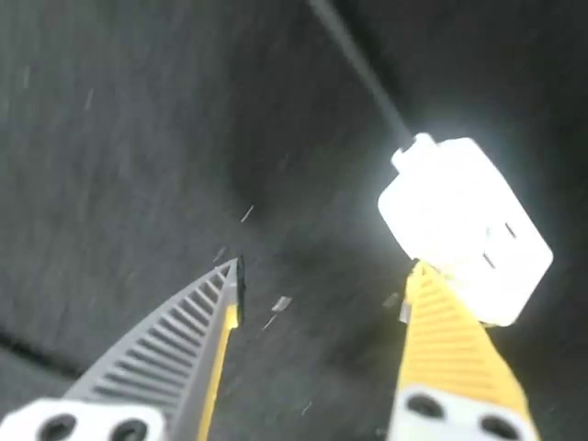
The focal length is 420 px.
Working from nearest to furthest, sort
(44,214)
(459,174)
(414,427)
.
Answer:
(414,427) < (459,174) < (44,214)

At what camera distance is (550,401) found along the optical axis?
166mm

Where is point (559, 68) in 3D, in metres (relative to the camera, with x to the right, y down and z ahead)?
(0.080, -0.042, 0.121)

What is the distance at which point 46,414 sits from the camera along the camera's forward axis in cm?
7.0

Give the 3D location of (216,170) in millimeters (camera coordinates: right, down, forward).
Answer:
(-21, -14, 133)

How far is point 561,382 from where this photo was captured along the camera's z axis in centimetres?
16.2

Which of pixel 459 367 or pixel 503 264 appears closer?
pixel 459 367

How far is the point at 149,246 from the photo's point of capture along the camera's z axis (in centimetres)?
14.2

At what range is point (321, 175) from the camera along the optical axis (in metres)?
0.13

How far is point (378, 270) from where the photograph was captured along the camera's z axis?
0.477ft

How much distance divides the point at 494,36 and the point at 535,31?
1.1 cm

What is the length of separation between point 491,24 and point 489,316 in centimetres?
8.6

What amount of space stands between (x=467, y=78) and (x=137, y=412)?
0.12m

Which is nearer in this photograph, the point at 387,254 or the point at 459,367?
the point at 459,367

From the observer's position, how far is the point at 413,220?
0.407ft

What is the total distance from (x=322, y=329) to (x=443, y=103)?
88mm

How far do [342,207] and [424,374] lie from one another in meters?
0.06

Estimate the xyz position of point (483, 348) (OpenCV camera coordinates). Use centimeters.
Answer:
(4.3, 2.9, 8.9)

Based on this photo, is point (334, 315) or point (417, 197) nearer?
point (417, 197)

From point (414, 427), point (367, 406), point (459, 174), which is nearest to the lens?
point (414, 427)

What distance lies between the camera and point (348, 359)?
15.9cm

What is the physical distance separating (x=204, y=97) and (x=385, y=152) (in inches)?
2.27

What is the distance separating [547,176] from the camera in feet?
0.44
